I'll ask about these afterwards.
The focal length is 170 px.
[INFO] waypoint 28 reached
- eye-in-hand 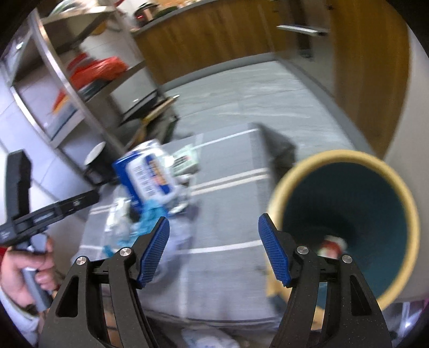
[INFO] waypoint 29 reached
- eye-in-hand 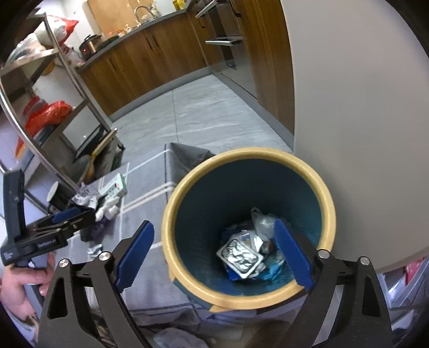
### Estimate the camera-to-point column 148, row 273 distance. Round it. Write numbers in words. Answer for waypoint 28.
seven centimetres

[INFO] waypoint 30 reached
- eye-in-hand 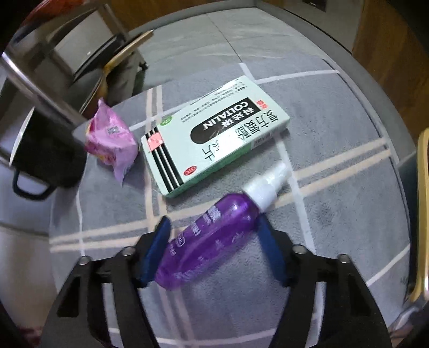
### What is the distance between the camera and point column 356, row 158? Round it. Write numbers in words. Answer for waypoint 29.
fifteen centimetres

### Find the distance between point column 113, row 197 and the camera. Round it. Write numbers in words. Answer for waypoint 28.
forty centimetres

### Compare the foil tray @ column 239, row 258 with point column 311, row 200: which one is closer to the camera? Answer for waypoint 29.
point column 311, row 200

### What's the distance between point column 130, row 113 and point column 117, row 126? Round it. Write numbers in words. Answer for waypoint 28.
seventeen centimetres

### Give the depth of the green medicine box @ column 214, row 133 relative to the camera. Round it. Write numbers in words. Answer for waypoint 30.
thirteen centimetres

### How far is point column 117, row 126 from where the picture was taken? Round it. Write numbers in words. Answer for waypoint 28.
ninety-two centimetres

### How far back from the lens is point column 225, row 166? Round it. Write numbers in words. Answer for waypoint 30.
fourteen centimetres

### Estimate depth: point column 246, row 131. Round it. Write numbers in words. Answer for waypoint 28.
thirty-six centimetres

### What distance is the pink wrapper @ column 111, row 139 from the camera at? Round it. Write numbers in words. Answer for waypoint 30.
thirteen centimetres

